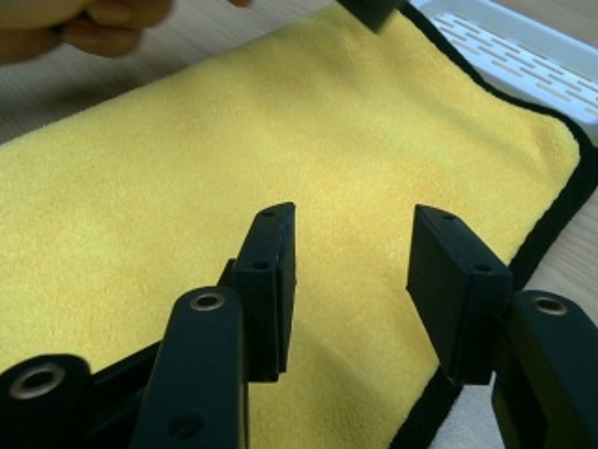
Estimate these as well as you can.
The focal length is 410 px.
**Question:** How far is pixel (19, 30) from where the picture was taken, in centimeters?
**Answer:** 17.5 centimeters

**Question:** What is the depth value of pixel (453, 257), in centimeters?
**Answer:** 7.9 centimeters

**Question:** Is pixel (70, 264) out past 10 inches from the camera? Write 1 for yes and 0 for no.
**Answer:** 0

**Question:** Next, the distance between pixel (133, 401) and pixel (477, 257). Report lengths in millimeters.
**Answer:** 65 millimeters

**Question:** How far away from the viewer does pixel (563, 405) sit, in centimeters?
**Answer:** 4.9 centimeters

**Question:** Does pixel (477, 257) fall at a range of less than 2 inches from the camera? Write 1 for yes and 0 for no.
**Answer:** 0

